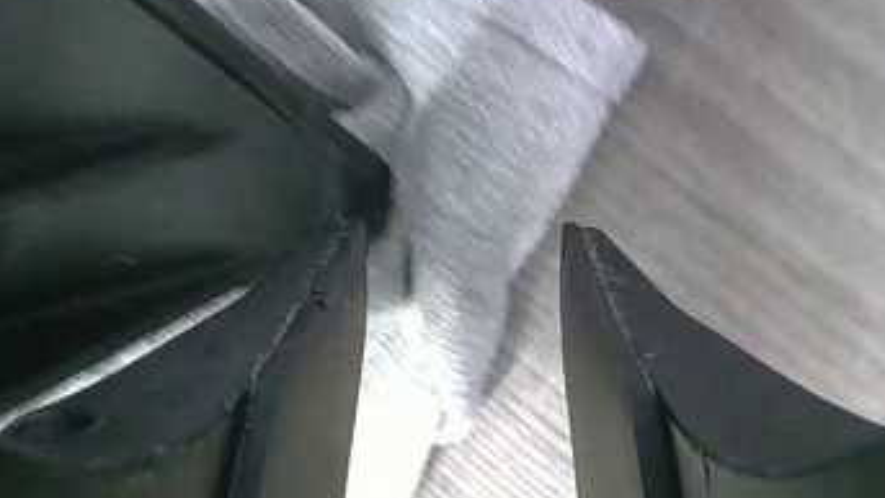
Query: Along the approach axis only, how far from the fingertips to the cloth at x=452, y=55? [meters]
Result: 0.028m more.
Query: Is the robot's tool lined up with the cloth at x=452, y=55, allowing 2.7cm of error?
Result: Yes
